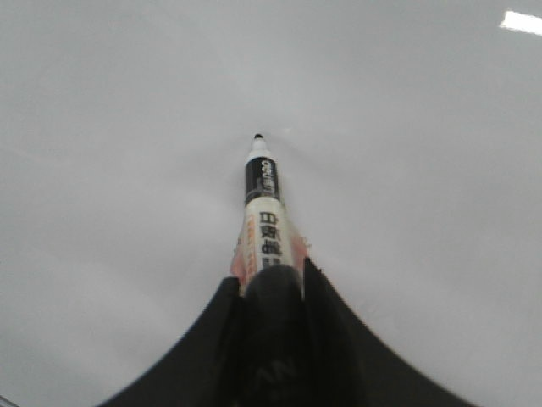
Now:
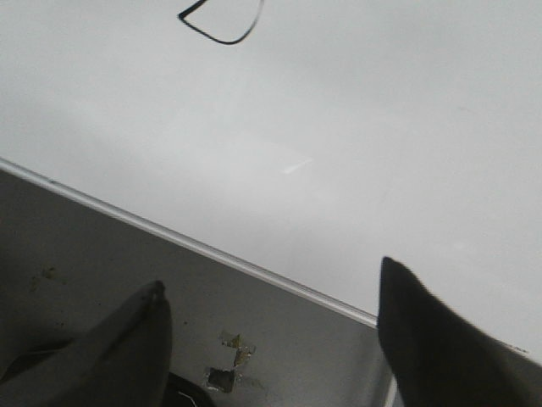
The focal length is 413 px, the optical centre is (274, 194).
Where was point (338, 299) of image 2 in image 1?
out of view
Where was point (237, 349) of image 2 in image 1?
out of view
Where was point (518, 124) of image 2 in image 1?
out of view
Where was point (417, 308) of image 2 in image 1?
on the gripper
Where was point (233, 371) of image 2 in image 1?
out of view
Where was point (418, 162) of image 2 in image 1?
out of view
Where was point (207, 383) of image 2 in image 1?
out of view
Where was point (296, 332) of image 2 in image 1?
out of view
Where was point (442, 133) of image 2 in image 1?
out of view
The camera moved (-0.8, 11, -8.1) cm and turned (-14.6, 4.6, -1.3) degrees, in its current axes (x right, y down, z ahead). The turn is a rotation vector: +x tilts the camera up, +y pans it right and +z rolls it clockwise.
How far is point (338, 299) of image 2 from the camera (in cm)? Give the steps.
Match in image 1: out of view, so can't triangulate
Estimated depth ~ 44.1 cm
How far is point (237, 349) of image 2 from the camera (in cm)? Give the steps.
Match in image 1: out of view, so can't triangulate
Estimated depth ~ 96.8 cm
